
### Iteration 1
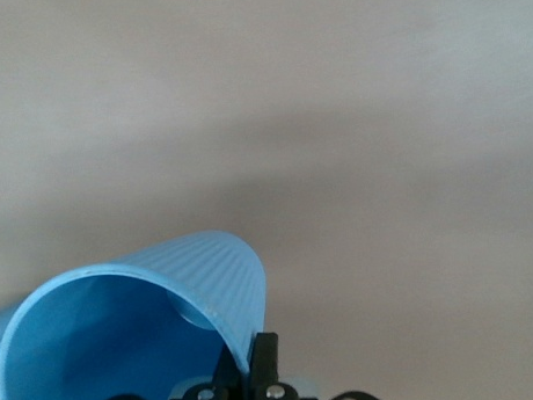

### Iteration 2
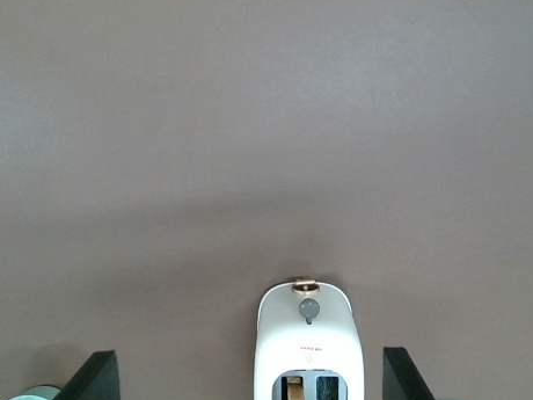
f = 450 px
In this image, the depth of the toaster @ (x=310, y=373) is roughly 55.9 cm.
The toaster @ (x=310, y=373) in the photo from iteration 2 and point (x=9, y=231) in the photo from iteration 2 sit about 49.1 cm from each other.
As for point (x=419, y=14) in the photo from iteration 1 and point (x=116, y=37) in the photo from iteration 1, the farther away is point (x=116, y=37) in the photo from iteration 1.
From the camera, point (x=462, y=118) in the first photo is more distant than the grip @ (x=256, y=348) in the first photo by 23.1 cm.
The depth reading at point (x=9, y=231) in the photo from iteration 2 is 68.7 cm.
